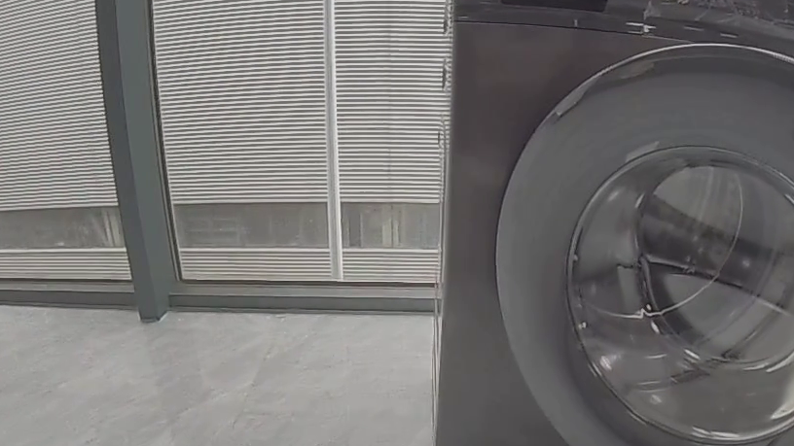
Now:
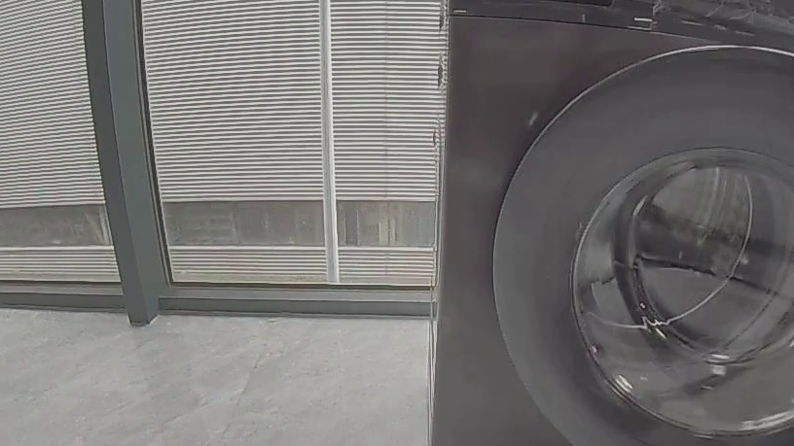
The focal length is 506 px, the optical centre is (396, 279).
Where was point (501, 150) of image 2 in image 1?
[501, 151]
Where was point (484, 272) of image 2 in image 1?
[485, 265]
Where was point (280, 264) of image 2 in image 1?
[286, 261]
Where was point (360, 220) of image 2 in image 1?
[364, 221]
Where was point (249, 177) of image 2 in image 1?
[256, 176]
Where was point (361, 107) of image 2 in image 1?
[365, 108]
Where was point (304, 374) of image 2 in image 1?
[310, 368]
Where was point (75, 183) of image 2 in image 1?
[80, 185]
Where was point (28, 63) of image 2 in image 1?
[38, 65]
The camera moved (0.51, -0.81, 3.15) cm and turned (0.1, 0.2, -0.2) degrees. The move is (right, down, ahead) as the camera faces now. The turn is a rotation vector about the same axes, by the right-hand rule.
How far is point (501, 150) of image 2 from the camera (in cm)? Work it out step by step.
Same point in image 1: (501, 151)
Lens distortion: small
Corrected for the turn = (501, 151) rotated by (-0.1, -0.2, 0.2) degrees = (500, 152)
Disparity in y = 152 - 150 = 2 px, too small to triangulate
Estimated depth ~ 53.4 cm
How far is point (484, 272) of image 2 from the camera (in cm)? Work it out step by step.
Same point in image 1: (485, 265)
Lens distortion: small
Corrected for the turn = (485, 265) rotated by (-0.1, -0.2, 0.2) degrees = (483, 266)
Disparity in y = 266 - 272 = -6 px, too small to triangulate
Estimated depth ~ 59.4 cm
